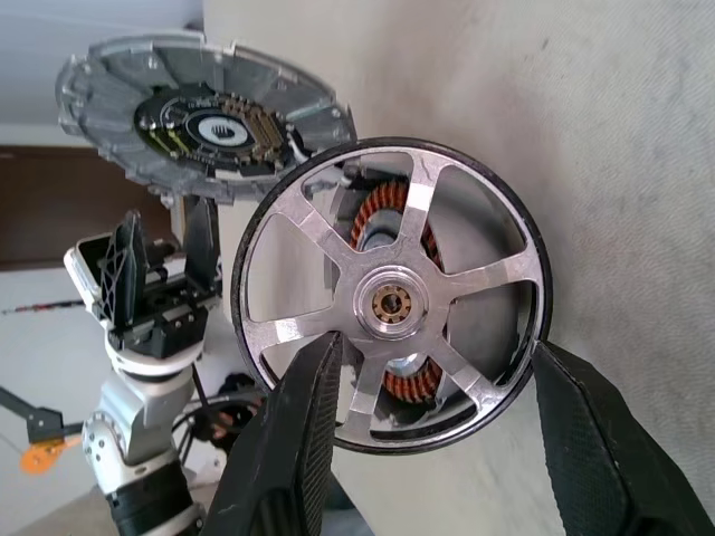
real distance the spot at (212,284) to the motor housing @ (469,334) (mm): 233
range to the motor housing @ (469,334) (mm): 117
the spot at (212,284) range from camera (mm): 311
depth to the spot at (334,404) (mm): 88
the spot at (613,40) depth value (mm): 101
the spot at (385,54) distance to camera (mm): 173
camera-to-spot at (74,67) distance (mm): 109
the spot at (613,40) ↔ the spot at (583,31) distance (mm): 8
